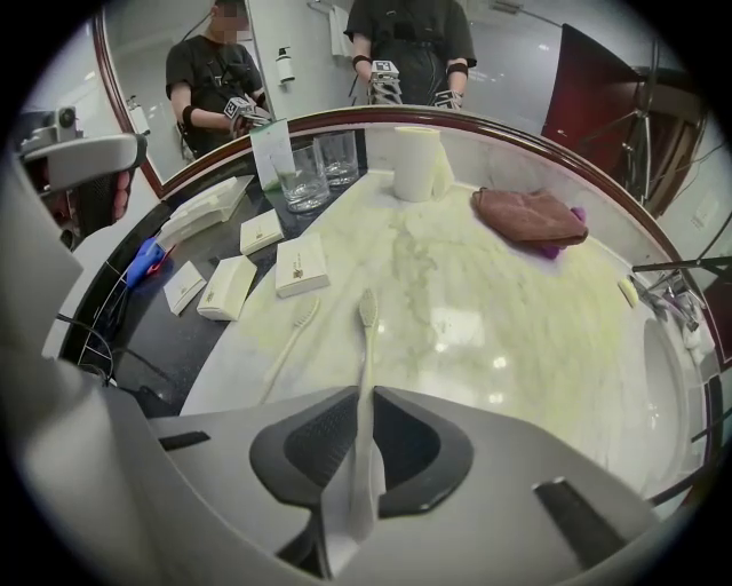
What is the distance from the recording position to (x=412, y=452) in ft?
0.20

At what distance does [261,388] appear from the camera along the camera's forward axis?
116 millimetres

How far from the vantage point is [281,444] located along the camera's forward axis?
4.2 centimetres

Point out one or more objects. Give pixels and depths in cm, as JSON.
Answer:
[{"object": "marble counter", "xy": [503, 343], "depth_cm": 12.3}, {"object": "toothbrush", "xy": [366, 367], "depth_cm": 12.1}, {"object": "green-edged card", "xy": [270, 150], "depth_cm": 28.2}]

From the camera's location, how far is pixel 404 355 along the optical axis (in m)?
0.13

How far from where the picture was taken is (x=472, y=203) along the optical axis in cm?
24.3

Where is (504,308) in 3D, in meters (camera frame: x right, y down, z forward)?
(0.132, 0.012, 0.141)

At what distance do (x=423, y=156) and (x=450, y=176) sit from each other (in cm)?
8.1

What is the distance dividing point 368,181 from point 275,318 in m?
0.31

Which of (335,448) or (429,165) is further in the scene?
(429,165)

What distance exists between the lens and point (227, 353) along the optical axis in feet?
0.44

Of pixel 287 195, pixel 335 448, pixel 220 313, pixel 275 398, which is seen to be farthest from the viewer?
pixel 287 195

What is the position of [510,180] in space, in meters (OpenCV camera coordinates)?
(0.268, -0.219, 0.232)

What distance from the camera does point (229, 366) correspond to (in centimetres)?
12.6

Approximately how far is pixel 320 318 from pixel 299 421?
0.317 feet

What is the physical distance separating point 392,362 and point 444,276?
10.0 centimetres

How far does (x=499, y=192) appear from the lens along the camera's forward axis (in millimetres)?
220

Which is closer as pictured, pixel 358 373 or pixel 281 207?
pixel 358 373
